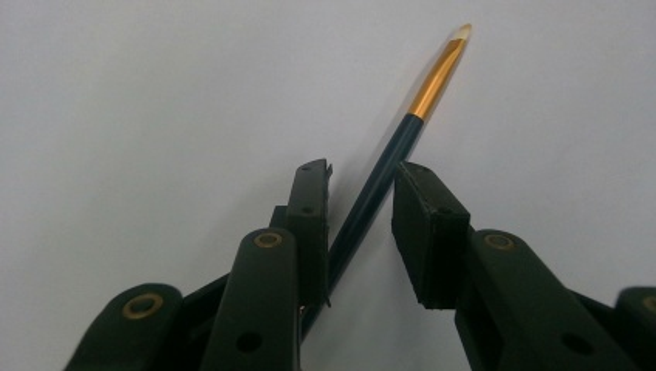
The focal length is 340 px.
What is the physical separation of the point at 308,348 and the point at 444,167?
0.080 metres

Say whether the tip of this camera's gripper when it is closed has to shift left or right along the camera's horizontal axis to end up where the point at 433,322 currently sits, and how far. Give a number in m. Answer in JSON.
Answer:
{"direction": "right", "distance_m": 0.026}

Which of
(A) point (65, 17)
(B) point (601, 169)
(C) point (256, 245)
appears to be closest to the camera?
(C) point (256, 245)

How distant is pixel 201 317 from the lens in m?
0.066

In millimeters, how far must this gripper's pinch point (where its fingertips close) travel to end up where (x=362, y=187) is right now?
12

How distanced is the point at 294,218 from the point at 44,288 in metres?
0.114

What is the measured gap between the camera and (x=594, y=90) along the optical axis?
124 millimetres

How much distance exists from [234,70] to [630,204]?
0.154m

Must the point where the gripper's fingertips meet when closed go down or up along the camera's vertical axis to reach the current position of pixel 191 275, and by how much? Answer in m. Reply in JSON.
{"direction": "down", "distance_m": 0.025}

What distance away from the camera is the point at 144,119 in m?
0.134

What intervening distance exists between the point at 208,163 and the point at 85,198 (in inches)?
1.97

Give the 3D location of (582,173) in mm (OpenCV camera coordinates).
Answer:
(91, -4, 119)

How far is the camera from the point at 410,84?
130 millimetres

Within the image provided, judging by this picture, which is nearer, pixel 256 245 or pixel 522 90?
pixel 256 245

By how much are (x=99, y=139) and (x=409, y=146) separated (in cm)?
12.1

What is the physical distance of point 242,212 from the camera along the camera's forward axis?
0.125 metres

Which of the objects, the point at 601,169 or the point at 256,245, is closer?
the point at 256,245

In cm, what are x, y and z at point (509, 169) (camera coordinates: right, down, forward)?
(6.6, -0.6, 12.1)

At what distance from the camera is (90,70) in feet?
0.459

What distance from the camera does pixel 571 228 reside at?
116 mm

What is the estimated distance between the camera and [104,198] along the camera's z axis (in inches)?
5.09

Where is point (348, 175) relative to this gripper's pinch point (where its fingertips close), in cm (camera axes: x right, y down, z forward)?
(-0.2, -1.1, 1.1)

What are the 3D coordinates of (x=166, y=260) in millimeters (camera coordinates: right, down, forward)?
(-59, 28, 123)

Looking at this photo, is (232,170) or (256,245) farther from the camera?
(232,170)

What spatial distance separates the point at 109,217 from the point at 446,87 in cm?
13.8

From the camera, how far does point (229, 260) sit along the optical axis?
12.2 cm

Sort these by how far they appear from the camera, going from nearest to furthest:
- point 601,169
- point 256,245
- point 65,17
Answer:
point 256,245 < point 601,169 < point 65,17
